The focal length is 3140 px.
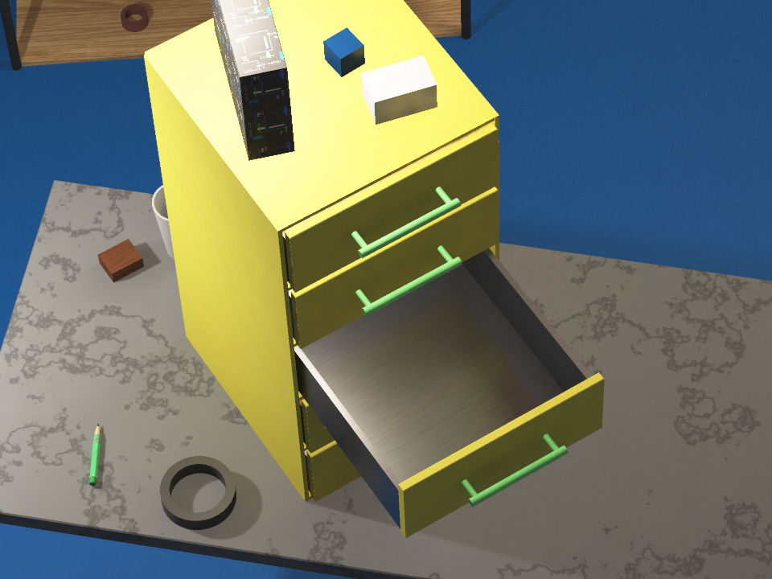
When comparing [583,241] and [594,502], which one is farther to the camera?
[583,241]

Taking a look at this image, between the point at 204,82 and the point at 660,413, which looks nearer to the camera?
the point at 204,82

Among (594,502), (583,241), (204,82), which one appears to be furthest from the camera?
(583,241)

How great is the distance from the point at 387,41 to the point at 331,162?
195mm

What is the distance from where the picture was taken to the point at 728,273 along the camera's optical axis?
16.878 ft

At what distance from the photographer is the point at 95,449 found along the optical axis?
4.268 meters

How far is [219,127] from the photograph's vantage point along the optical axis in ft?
12.460

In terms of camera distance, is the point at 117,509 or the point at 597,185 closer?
the point at 117,509

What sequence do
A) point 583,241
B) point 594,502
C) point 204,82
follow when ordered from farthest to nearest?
point 583,241, point 594,502, point 204,82

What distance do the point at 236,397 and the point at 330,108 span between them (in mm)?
616

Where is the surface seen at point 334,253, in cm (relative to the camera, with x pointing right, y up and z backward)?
(-6.2, 4.3, -379.0)

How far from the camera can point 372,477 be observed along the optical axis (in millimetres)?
3899

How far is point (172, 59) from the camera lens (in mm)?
3860

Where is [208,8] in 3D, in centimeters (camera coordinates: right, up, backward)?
(-31.0, 49.1, -548.7)

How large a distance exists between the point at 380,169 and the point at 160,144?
375mm

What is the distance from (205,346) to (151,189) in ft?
3.333

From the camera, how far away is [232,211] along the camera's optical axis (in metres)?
3.846

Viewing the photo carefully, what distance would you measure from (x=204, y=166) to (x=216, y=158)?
0.235 ft

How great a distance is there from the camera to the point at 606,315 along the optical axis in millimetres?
4377

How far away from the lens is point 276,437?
4195mm

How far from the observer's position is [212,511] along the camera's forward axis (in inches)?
164.94

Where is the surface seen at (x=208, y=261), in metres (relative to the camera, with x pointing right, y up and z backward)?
(-0.229, 0.036, -4.067)

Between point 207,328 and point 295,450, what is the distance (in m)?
0.228
